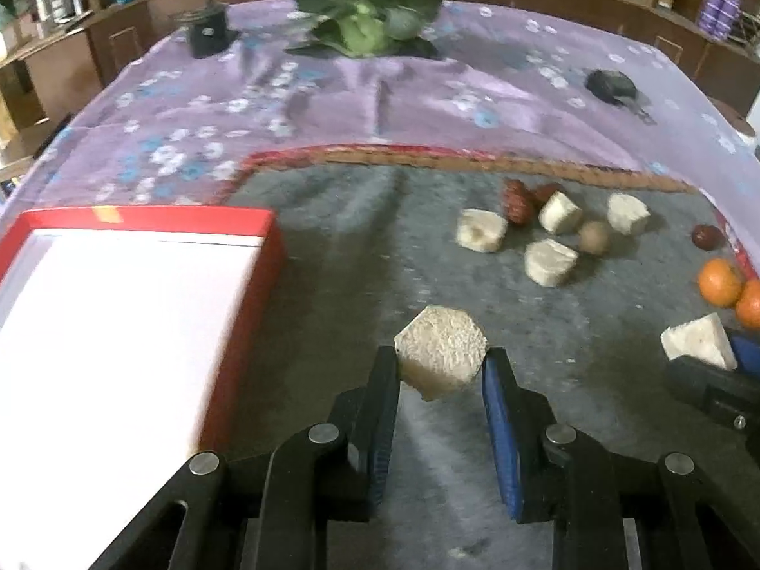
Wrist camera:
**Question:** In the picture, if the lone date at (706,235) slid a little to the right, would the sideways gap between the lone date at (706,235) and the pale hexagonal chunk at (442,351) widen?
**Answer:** yes

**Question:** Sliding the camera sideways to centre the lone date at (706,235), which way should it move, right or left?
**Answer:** right

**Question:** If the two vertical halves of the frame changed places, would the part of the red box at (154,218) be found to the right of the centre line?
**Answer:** yes

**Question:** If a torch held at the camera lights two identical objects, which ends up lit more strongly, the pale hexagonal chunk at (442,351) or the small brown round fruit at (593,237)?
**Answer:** the pale hexagonal chunk

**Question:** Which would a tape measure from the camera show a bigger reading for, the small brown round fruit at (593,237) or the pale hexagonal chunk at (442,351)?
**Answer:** the small brown round fruit

